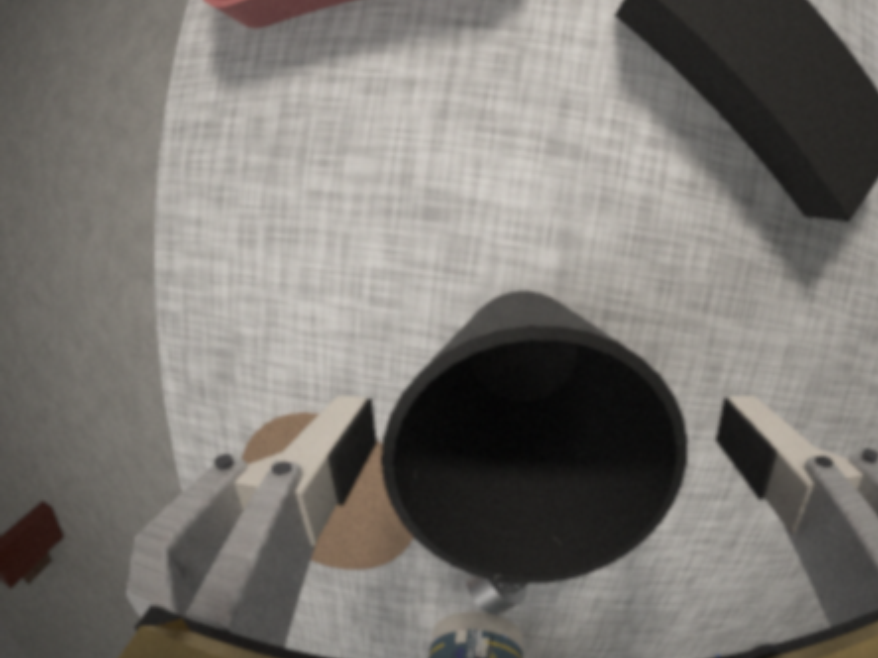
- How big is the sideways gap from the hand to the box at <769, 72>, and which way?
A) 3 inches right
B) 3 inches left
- A
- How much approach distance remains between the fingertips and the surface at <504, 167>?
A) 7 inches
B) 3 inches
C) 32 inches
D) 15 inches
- B
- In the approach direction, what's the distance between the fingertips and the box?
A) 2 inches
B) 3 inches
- A
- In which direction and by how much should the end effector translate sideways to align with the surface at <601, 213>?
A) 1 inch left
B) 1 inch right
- B
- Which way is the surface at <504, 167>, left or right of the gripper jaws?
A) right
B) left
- B
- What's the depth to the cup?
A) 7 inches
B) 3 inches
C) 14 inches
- A
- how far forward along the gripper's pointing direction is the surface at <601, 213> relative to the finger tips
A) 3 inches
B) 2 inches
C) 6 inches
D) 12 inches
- A
